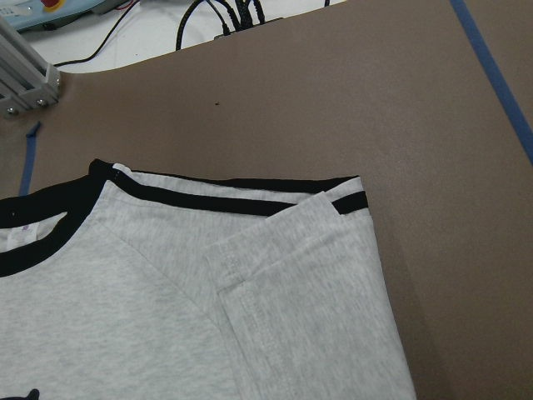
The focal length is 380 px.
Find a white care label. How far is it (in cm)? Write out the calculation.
Location: (21, 235)
Edge pixels: (7, 240), (37, 232)
Apparent size = sqrt((37 - 7)**2 + (240 - 232)**2) = 31 px
Physical size ~ 2.7 cm
Distance from the camera = focal length * physical size / apparent size = 380 * 2.7 / 31 = 33.1 cm
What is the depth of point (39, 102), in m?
0.369
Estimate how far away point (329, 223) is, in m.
0.251
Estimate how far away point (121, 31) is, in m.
0.575
